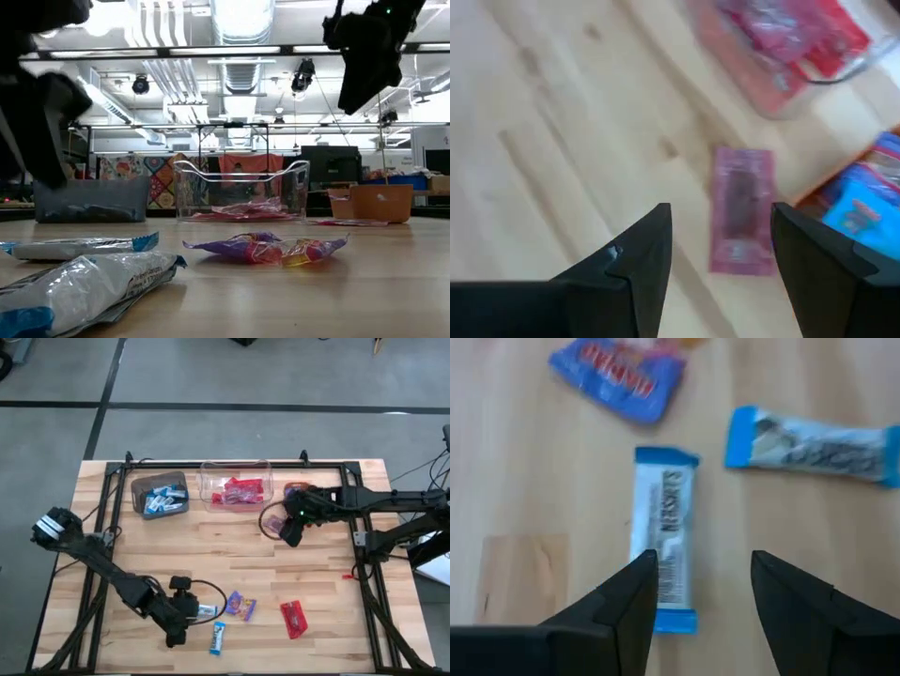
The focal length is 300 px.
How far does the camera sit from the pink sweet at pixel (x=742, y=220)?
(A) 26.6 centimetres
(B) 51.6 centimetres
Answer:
(A)
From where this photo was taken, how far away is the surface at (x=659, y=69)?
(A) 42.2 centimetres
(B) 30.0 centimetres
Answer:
(B)
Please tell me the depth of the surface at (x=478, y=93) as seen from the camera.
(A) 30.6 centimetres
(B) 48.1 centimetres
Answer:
(A)
